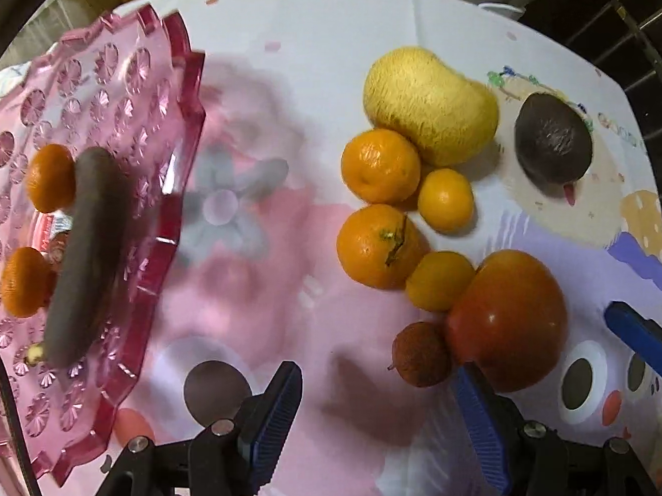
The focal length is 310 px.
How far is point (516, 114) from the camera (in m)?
0.197
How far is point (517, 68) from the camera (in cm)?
20.5
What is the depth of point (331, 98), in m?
0.168
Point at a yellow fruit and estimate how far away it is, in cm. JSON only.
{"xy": [447, 113], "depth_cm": 11.9}
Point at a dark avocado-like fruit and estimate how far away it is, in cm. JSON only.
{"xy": [552, 138], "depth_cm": 14.7}
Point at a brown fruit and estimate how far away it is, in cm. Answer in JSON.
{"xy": [422, 361], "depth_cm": 14.3}
